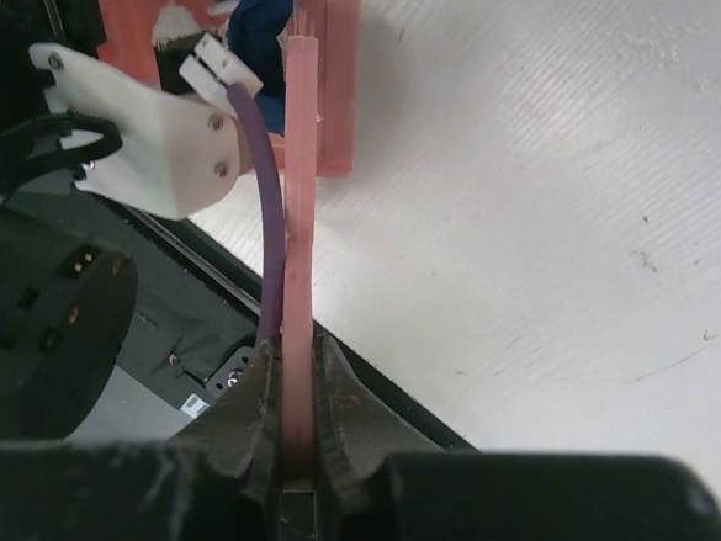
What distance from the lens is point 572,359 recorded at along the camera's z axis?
335 millimetres

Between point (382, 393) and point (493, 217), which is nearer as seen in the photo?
point (493, 217)

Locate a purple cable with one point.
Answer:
[274,205]

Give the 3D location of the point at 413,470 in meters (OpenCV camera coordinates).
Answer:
(0.003, 0.013, 0.034)

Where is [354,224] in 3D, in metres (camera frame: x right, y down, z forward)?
(-0.005, -0.027, 0.319)

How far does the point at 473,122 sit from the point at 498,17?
0.05 meters

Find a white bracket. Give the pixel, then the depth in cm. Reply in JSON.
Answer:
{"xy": [152, 143], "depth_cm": 18.6}

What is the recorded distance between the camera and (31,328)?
4.57 inches

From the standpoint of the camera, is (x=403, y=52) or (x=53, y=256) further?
(x=403, y=52)

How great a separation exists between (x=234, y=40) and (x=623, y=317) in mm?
253

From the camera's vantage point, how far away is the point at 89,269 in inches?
5.04

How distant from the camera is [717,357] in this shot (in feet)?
1.04

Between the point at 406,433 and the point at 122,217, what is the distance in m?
0.32

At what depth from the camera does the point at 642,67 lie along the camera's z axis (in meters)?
0.25

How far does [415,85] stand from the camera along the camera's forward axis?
0.27 meters

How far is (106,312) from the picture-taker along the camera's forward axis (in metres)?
0.14

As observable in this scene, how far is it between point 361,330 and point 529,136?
0.16 metres

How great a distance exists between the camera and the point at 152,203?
0.664ft

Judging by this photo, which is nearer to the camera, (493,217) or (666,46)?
(666,46)
